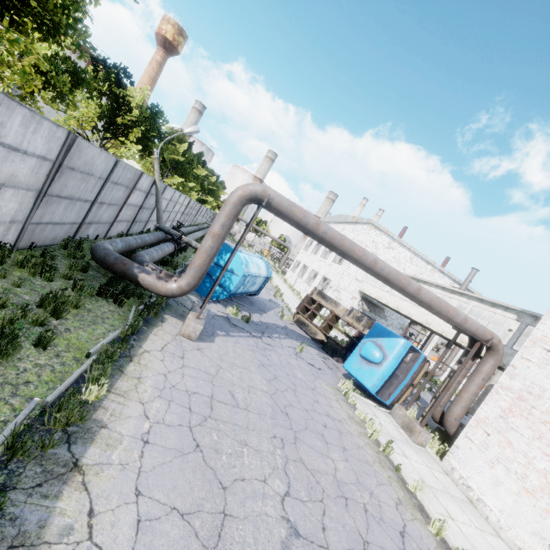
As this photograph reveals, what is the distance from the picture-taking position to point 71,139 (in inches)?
296

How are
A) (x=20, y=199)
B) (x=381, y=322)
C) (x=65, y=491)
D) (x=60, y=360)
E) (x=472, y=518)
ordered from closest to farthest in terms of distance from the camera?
(x=65, y=491), (x=60, y=360), (x=20, y=199), (x=472, y=518), (x=381, y=322)

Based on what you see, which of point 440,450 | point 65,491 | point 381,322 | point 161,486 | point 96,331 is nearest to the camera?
point 65,491

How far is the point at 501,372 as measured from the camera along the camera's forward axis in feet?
77.7

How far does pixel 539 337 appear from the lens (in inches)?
381

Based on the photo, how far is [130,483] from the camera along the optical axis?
152 inches

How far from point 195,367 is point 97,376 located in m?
2.71

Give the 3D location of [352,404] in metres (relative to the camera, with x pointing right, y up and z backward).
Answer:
(3.14, -5.22, -11.09)

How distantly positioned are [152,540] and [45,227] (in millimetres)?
8973

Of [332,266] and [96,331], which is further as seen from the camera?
[332,266]

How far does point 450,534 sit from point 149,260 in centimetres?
1132

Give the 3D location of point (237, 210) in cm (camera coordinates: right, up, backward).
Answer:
(-113, 196, -830)

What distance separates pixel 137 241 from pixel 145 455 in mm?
8776

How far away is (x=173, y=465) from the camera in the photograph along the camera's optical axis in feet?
14.6

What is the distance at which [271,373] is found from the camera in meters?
9.66

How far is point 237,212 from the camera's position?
8.34m

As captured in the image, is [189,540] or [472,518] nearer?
[189,540]

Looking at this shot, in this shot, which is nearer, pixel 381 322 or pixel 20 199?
pixel 20 199

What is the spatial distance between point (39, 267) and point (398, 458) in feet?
39.6

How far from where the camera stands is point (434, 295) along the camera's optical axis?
9992mm

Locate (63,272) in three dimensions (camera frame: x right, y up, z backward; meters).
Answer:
(-6.02, 0.06, -7.82)

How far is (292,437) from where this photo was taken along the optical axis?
6.89 meters

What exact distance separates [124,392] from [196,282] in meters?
3.84
